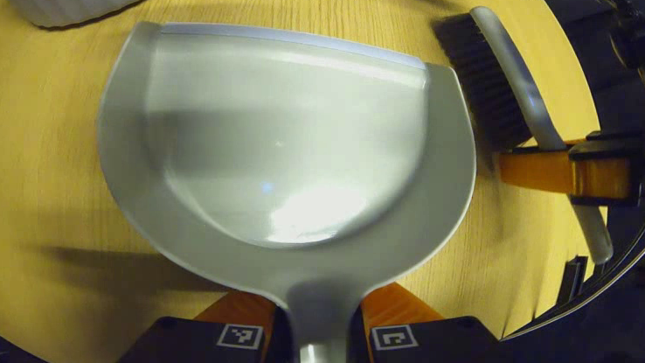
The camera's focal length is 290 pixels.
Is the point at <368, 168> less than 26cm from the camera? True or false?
true

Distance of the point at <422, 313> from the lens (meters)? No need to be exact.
The point at <422, 313> sits about 0.09m away.

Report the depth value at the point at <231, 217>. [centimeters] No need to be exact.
Looks like 13cm.

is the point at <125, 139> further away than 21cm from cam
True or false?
false

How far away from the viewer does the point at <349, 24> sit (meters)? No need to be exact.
Approximately 0.17m.

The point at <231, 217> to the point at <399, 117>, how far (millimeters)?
Estimated: 113mm.

